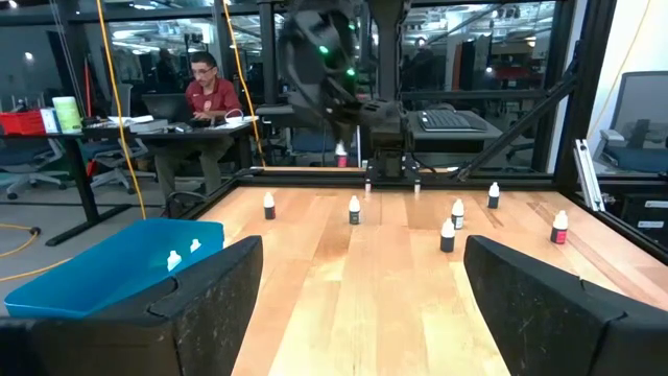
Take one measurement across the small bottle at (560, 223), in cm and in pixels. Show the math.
Actual size ≈ 5.0 cm
Edge pixels: (557, 243), (563, 211)
Size in the image = √((563 − 557)² + (243 − 211)²) = 33 px
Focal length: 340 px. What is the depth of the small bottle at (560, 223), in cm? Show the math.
Distance from the camera = focal length × actual size ÷ size in the image = 340 × 5.0 ÷ 33 = 51.5 cm
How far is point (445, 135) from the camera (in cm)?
105.9
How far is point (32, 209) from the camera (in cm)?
266.6
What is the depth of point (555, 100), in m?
0.663
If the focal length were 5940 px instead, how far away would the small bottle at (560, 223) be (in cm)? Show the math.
Distance from the camera = focal length × actual size ÷ size in the image = 5940 × 5.0 ÷ 33 = 900.0 cm
